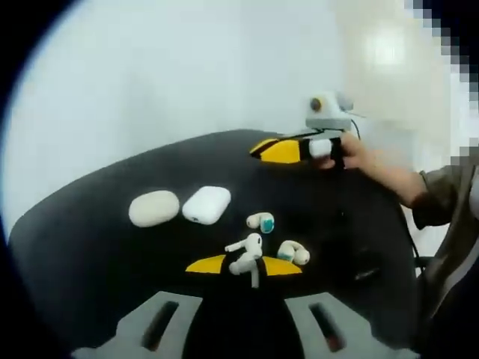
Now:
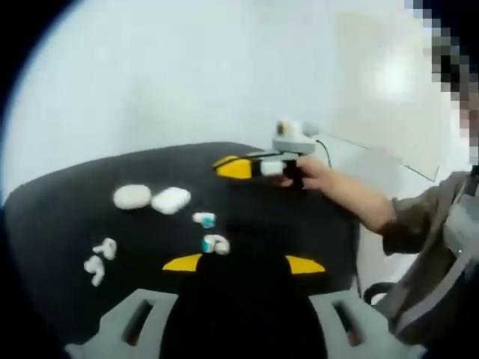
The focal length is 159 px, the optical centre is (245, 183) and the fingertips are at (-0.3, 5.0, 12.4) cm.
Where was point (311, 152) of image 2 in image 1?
[349, 128]
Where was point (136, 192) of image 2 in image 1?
[159, 202]
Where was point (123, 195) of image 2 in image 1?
[141, 209]
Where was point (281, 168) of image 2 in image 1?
[329, 147]
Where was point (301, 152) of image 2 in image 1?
[342, 129]
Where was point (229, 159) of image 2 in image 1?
[267, 143]
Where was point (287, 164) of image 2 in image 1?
[333, 142]
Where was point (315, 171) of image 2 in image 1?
[354, 148]
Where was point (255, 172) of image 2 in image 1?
[303, 154]
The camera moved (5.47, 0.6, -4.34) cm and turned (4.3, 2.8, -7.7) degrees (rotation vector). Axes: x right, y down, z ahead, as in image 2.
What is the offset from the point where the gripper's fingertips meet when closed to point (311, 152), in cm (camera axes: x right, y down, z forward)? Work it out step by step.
Match in image 1: (349, 128)
Lens distortion: too large to triangulate
Depth ≈ 27.5 cm
Right of the camera ≈ 12.5 cm
Down from the camera ≈ -5.9 cm
Offset = (right, down, depth) − fingertips = (12.5, -5.9, 27.5) − (-0.3, 5.0, 12.4) = (12.8, -10.9, 15.1) cm
Is that point where the fingertips would close? no
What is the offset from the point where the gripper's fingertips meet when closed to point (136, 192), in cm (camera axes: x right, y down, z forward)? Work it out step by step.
Match in image 1: (159, 202)
Lens distortion: too large to triangulate
Depth ≈ 19.5 cm
Right of the camera ≈ -16.1 cm
Down from the camera ≈ 1.3 cm
Offset = (right, down, depth) − fingertips = (-16.1, 1.3, 19.5) − (-0.3, 5.0, 12.4) = (-15.8, -3.7, 7.1) cm
Is that point where the fingertips would close? no
